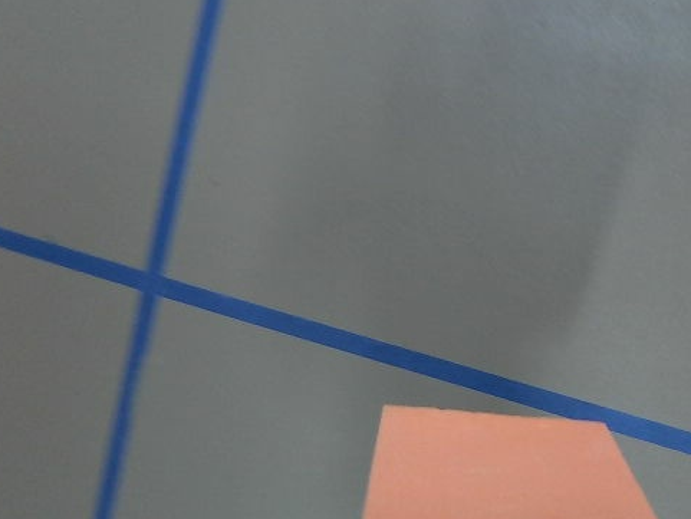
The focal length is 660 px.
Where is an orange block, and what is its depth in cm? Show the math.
Location: (492, 508)
Edge pixels: (367, 504), (648, 504)
Size in pixels = 648 − 367 = 281 px
Physical size ≈ 5.4 cm
Depth = focal length × physical size / size in pixels = 660 × 5.4 / 281 = 12.7 cm
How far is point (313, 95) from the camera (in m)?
0.316
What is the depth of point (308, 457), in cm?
32.5
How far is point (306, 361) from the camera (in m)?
0.323
